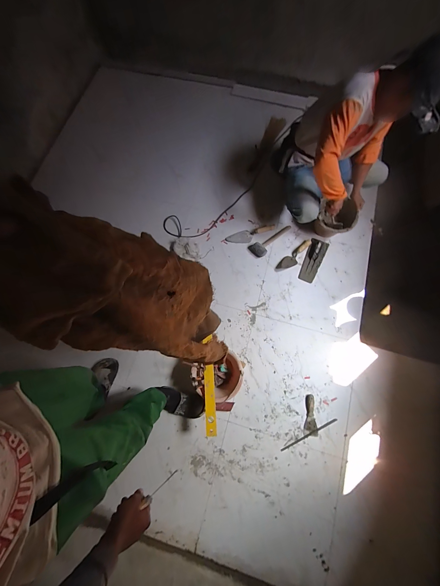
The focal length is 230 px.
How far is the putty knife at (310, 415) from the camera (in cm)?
121.3
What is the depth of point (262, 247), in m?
1.45
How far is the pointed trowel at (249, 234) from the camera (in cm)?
149.1
